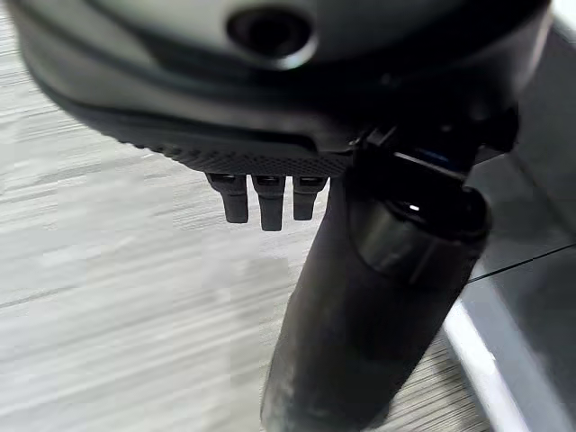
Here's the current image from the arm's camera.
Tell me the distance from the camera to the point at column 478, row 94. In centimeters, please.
5.1 cm

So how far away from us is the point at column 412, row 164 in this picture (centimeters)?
6.3 cm

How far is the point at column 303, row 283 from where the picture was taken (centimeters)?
8.2 cm

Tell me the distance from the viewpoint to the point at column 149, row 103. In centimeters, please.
5.3 cm

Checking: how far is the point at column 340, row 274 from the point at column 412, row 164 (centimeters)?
3.1 cm

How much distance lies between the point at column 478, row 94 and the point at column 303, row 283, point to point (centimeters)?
6.1 cm

